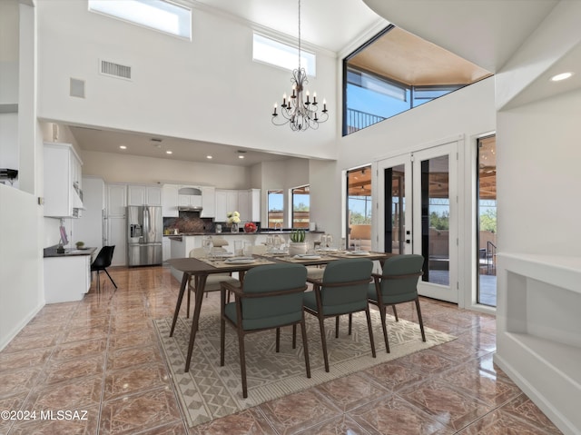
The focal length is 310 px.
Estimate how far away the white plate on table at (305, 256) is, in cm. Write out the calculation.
Edge pixels: (293, 256), (320, 256)
Actual size ~ 28.1 cm
Size in pixels = 320 - 293 = 27 px
Depth = focal length * actual size / size in pixels = 310 * 28.1 / 27 = 322.6 cm
